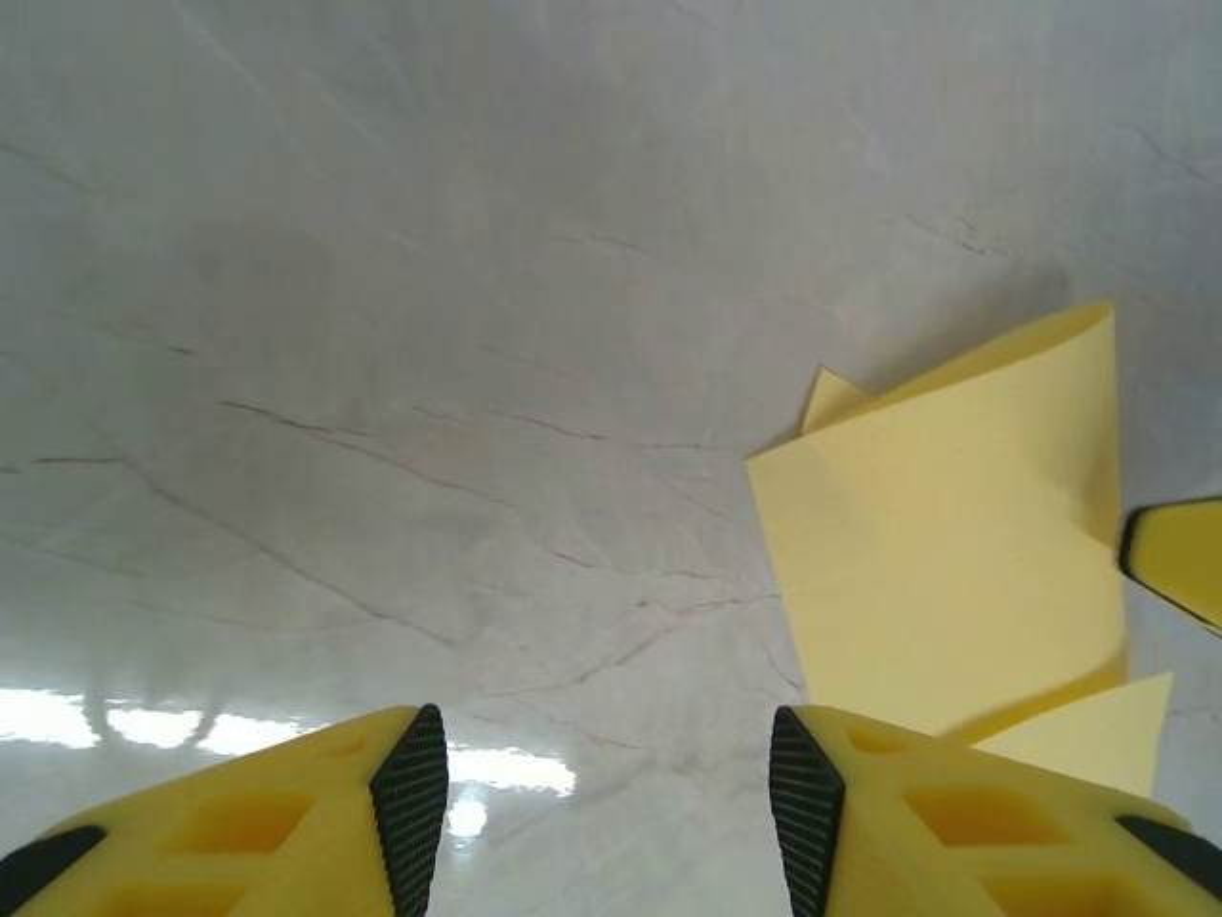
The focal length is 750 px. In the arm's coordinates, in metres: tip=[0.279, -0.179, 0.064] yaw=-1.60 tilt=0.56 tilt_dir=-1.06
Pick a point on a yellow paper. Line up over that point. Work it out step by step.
Yellow paper: pixel (940, 516)
Going straight down, the gripper lands at: (478, 618)
Gap right in the picture ≈ 0.117 m
Gap up in the picture ≈ 0.004 m
Picture right, in the arm's axes = (cos(yaw), sin(yaw)) = (cos(-1.60), sin(-1.60)) = (-0.029, -1.000)
Picture up, in the arm's axes = (-sin(yaw), cos(yaw)) = (1.000, -0.029)
Move = gap right × picture right + gap up × picture up = 0.117 × (-0.029, -1.000) + 0.004 × (1.000, -0.029) = (0.001, -0.117) m
New position = tip + move = (0.279, -0.179) + (0.001, -0.117) = (0.280, -0.296) m
Distance to move = √(0.001² + (-0.117)²) = 0.117 m
Already lined up (within 0.02 m)? 0.117 ≥ 0.02, so no
